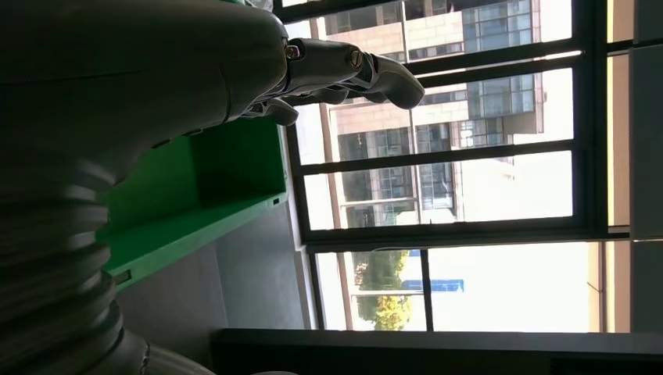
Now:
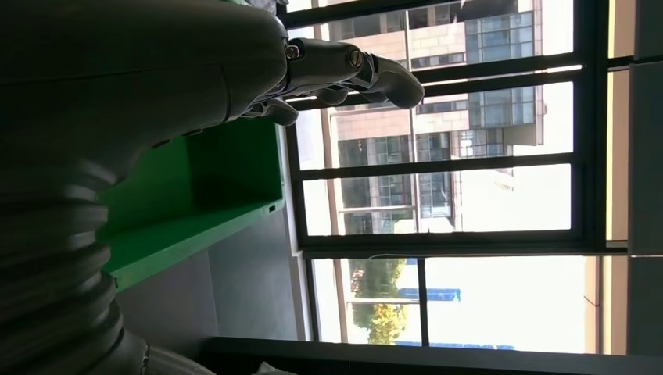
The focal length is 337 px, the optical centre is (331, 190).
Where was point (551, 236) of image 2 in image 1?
[553, 223]
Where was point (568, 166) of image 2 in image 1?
[568, 152]
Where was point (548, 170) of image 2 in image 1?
[549, 158]
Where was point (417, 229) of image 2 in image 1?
[419, 220]
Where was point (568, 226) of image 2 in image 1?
[569, 213]
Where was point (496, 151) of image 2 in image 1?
[497, 141]
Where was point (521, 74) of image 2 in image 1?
[520, 62]
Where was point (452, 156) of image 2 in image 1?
[452, 147]
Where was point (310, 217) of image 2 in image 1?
[312, 212]
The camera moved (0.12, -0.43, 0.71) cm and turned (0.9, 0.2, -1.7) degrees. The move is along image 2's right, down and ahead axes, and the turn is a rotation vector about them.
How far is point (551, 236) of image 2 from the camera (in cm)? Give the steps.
Same point in image 1: (553, 223)
Lens distortion: small
Corrected for the turn = (553, 223) rotated by (-0.9, -0.2, 1.7) degrees = (551, 235)
Shift in y = 235 - 236 = -1 px, too small to triangulate
Depth ≈ 223.1 cm
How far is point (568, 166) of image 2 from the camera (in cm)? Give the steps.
Same point in image 1: (568, 152)
Lens distortion: small
Corrected for the turn = (568, 152) rotated by (-0.9, -0.2, 1.7) degrees = (567, 164)
Shift in y = 164 - 166 = -2 px, too small to triangulate
Depth ≈ 216.9 cm
